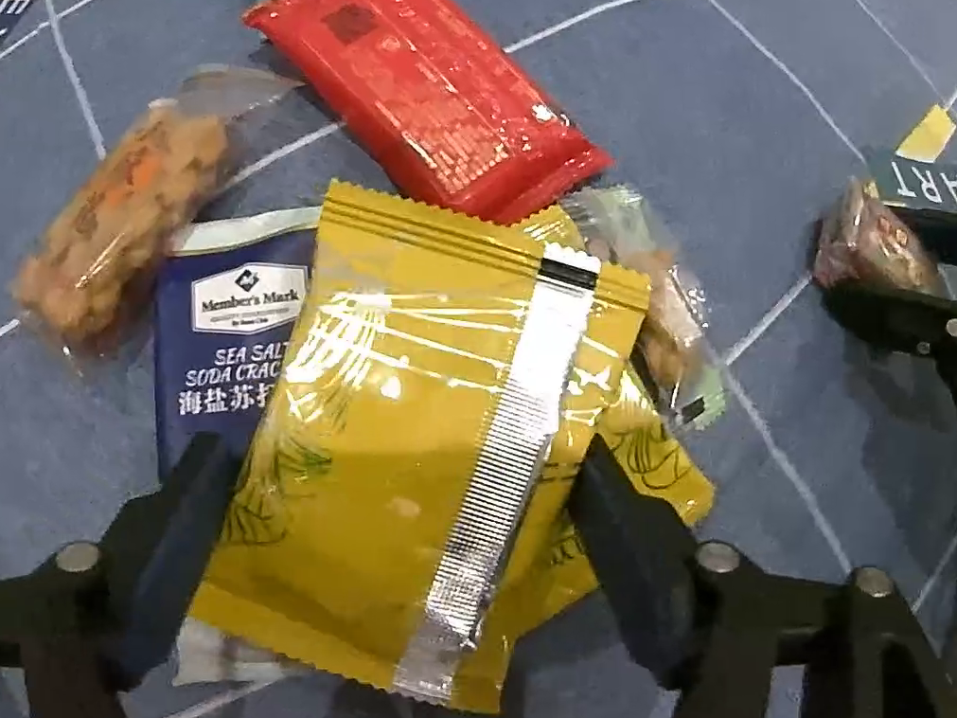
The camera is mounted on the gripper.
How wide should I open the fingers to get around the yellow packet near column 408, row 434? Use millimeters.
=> Just about 59 millimetres.
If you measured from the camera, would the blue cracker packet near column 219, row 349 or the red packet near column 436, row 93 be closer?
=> The blue cracker packet is in front.
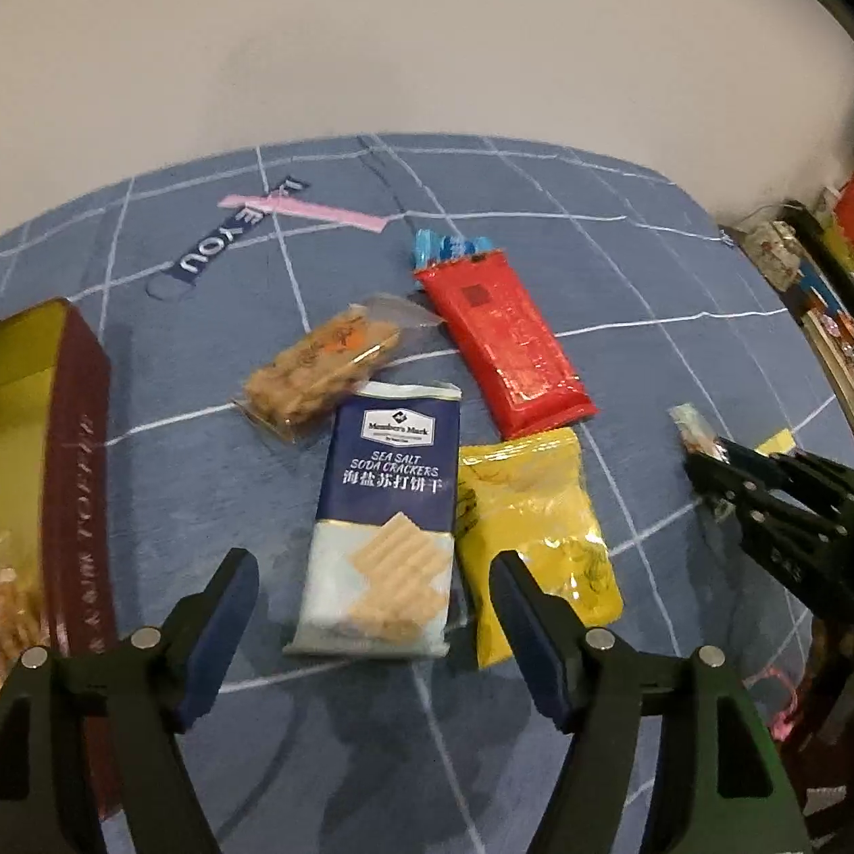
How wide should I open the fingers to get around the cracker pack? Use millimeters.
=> Just about 52 millimetres.
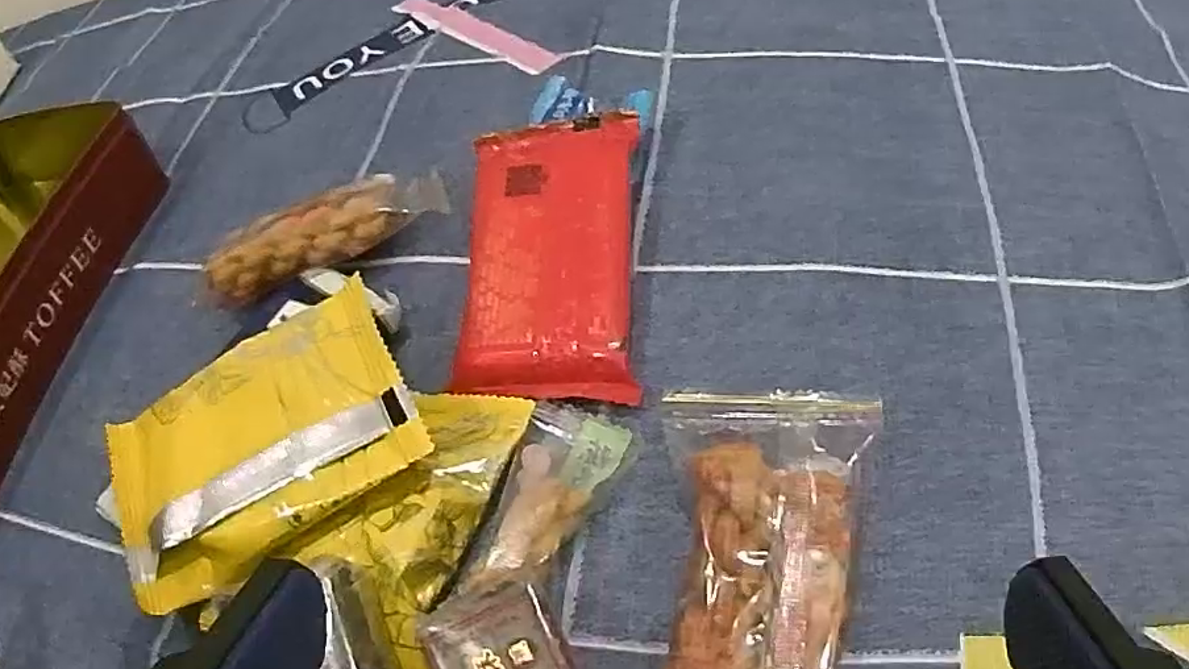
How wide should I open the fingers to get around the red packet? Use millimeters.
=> Just about 52 millimetres.
